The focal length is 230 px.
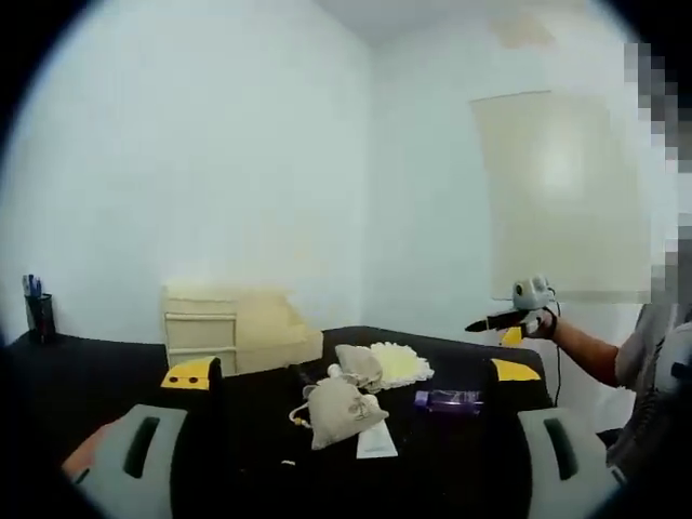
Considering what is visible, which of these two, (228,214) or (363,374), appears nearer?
(363,374)

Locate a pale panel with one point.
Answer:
(562, 195)

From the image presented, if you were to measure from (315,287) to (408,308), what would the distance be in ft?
1.134

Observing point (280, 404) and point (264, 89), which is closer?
point (280, 404)

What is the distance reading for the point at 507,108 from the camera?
561 mm

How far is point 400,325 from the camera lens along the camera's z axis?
82.2 cm

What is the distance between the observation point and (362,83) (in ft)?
3.211

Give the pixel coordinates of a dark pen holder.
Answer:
[40,314]

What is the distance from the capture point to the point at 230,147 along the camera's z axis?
531 millimetres

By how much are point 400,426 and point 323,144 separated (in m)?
0.888

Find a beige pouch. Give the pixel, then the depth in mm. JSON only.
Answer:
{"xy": [342, 411], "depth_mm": 221}

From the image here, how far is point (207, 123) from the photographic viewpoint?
462mm

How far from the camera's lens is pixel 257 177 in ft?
1.991

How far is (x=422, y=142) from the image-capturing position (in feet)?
2.657

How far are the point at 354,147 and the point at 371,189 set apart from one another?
0.679 feet

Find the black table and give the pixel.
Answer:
[97, 378]

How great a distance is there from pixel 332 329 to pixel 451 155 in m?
0.791

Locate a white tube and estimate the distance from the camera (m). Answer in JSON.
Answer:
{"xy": [376, 441], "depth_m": 0.207}

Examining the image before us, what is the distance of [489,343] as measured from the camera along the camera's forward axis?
0.602 m

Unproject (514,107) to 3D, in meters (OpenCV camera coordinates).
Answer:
(0.615, -0.573, 0.542)

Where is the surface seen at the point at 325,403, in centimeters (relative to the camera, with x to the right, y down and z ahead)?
(-2.9, 17.4, 23.7)

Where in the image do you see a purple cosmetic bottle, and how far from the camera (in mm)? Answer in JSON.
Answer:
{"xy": [449, 400], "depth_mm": 269}

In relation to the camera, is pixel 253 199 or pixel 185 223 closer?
pixel 185 223
